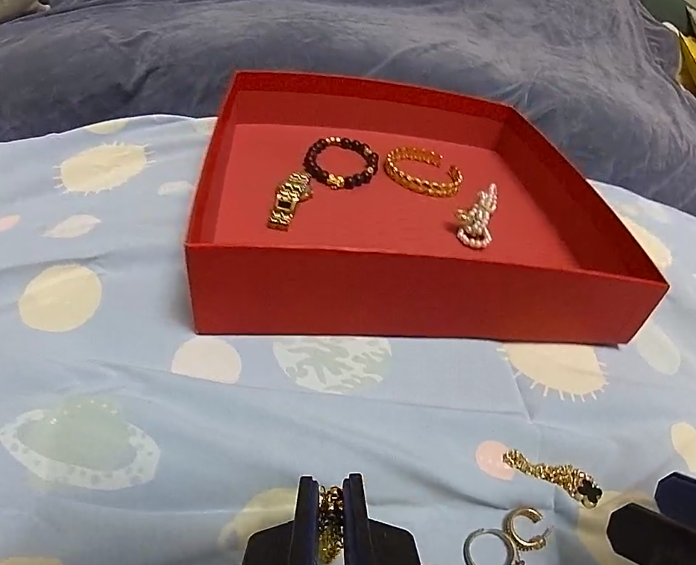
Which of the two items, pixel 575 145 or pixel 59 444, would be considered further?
pixel 575 145

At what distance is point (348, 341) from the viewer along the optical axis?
206mm

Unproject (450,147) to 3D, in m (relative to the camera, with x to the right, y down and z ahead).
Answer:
(0.090, -0.122, 0.393)

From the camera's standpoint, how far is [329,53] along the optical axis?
28.57 inches

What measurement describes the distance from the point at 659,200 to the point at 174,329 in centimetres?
109.2

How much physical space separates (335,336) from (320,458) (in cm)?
6.6

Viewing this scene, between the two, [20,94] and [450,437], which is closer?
[450,437]

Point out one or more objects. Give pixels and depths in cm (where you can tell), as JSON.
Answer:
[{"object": "gold bangle", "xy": [421, 169]}, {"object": "red tray", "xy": [406, 302], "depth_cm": 19.7}, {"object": "black clover", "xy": [554, 474], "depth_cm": 17.0}, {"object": "dark bead bracelet", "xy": [339, 165]}, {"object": "gold chain", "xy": [329, 533]}, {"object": "gold watch", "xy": [289, 205], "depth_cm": 27.3}]

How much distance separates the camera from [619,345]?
24.6cm

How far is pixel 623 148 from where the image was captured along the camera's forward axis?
2.783 ft

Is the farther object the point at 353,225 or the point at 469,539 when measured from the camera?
the point at 353,225

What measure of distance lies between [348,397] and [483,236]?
15.8 centimetres

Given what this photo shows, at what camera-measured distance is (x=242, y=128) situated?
0.361 m

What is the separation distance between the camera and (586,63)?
0.979 m

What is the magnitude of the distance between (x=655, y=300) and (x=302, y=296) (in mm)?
187

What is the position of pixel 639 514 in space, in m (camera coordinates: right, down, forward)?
(0.094, 0.068, 0.111)

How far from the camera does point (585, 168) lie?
2.800ft

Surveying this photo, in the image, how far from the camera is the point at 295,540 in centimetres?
8.4
